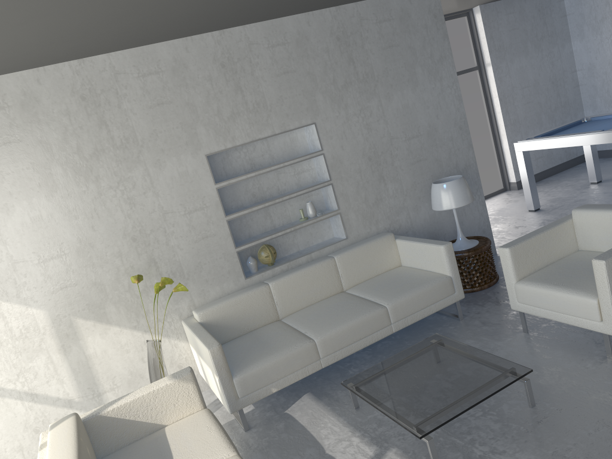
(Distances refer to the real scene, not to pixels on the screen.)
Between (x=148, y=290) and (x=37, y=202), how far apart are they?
0.93 m

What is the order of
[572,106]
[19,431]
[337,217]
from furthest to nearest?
[572,106], [337,217], [19,431]

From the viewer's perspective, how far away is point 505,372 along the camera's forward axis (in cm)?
274

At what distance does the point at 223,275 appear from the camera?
3.99 meters

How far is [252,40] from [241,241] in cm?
154

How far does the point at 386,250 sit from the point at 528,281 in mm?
1238

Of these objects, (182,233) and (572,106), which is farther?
(572,106)

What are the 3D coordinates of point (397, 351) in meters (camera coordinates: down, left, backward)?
(0.86, -0.64, -3.72)

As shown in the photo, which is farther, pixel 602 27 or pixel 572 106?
pixel 572 106

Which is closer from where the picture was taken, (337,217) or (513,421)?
(513,421)

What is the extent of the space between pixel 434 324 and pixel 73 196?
2712 mm

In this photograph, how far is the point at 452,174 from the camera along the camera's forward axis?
15.8 ft

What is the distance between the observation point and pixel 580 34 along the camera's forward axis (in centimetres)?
742

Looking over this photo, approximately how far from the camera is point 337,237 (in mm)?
4538

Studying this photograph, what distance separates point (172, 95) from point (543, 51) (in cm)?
579

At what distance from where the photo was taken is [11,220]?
339cm

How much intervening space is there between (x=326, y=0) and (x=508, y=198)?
4.19 metres

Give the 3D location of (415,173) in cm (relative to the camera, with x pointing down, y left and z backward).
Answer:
(-49, -96, -464)

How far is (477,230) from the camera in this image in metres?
4.97

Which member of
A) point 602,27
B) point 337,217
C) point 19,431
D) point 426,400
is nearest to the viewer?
point 426,400

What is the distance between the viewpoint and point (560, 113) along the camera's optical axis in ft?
24.9

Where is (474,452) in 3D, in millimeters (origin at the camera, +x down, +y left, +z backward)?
(1056, -799, -2508)

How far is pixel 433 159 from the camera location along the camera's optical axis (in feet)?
15.5
